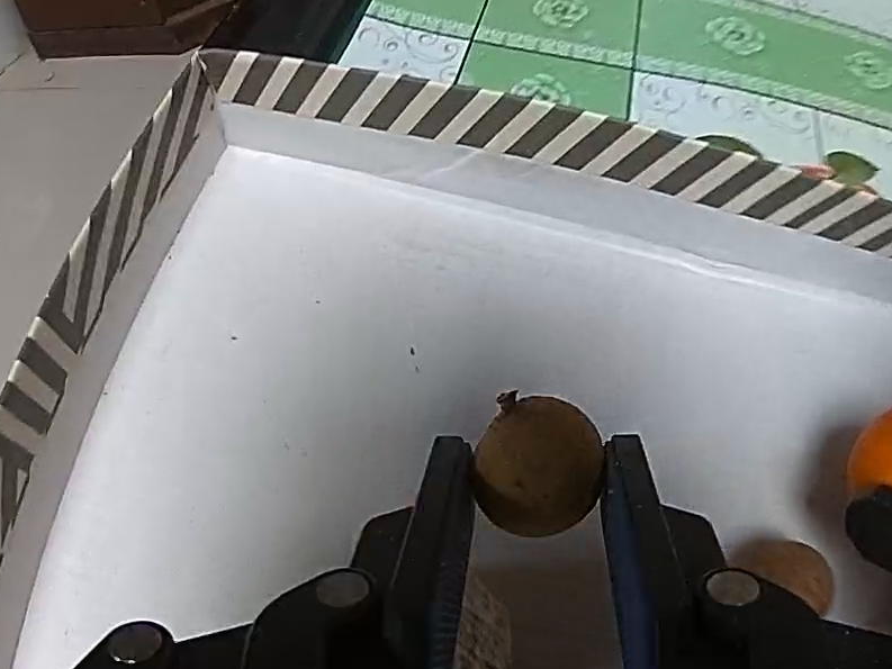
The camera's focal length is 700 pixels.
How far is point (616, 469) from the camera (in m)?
0.110
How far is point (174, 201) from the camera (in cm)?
16.3
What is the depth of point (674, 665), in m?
0.070
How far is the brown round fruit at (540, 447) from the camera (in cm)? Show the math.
Physical size ≈ 2.4 cm
Opposite edges: (529, 535), (548, 396)
Size in the image = √((548 − 529)² + (535 − 396)²) = 140 px
Distance from the camera = focal length × physical size / size in the image = 700 × 2.4 / 140 = 12.0 cm
